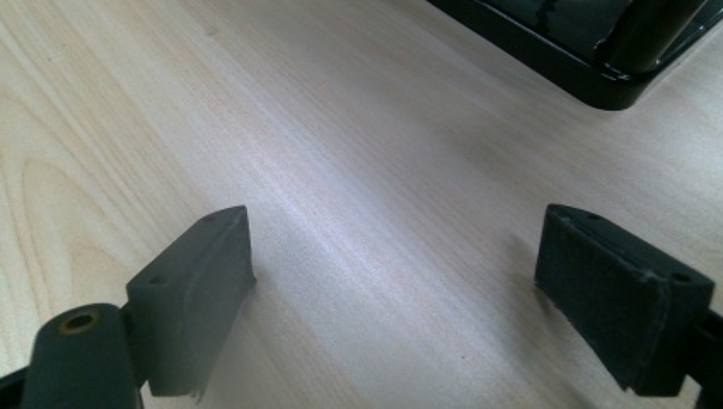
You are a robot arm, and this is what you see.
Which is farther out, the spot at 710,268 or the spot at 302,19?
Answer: spot at 302,19
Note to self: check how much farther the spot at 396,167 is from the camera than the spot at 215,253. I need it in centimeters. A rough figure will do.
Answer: 5
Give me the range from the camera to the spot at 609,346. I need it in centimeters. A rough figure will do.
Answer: 7
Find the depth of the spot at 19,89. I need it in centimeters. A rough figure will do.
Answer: 14
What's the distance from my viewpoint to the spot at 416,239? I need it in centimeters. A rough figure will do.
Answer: 11
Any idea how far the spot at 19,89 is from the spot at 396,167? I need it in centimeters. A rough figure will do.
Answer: 15
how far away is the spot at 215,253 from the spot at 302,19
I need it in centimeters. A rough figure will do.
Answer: 12
